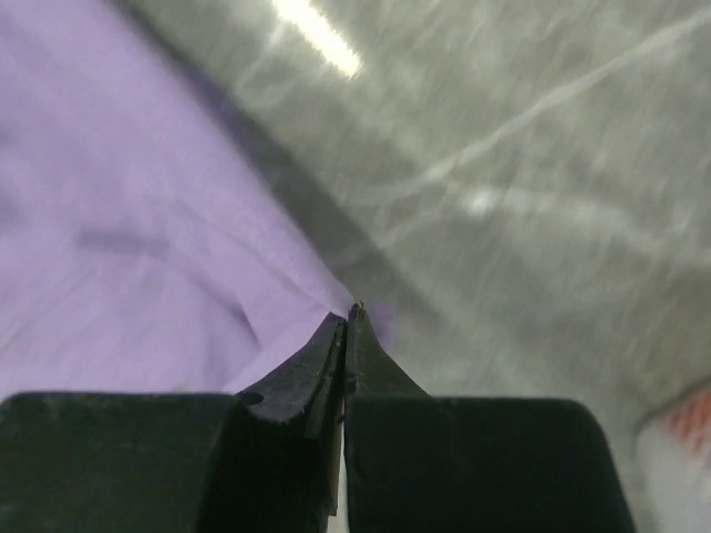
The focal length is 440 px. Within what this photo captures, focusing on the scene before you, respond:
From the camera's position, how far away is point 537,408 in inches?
1.32

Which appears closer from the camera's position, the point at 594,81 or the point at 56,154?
the point at 594,81

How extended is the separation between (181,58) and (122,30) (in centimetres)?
3.0

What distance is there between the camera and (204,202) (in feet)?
0.801

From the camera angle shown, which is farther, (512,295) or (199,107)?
(512,295)

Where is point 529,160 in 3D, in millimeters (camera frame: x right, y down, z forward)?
(90, -57, 238)

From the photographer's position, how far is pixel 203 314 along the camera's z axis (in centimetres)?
27.5

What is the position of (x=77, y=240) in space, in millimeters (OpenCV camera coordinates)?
(-177, -15, 267)

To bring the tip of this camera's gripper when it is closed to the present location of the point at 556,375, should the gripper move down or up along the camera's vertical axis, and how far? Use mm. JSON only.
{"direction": "down", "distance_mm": 51}

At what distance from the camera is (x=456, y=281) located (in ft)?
0.849

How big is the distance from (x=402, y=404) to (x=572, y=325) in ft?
0.850

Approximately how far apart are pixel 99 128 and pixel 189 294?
10.8cm

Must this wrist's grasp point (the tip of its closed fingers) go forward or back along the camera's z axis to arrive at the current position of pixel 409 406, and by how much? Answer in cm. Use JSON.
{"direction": "back", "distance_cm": 11.5}

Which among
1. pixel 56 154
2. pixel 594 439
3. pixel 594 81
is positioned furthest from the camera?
pixel 56 154

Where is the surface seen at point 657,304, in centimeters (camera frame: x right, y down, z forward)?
(17.2, 2.4, 25.4)

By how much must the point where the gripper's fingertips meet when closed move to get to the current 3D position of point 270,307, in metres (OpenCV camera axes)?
(-0.051, 0.007, 0.111)

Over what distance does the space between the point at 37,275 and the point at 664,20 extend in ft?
1.263

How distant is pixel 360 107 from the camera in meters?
0.237

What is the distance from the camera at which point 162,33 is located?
0.234 m

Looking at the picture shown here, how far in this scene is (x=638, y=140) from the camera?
231 mm

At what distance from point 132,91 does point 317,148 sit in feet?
0.338

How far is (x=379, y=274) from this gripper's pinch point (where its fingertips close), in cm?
11.3

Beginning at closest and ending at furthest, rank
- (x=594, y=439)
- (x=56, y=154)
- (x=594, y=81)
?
(x=594, y=439), (x=594, y=81), (x=56, y=154)

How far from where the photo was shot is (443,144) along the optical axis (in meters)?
0.239

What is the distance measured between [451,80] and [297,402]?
0.206 meters

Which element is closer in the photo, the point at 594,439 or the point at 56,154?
the point at 594,439

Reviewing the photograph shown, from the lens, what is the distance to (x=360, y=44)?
0.229 m
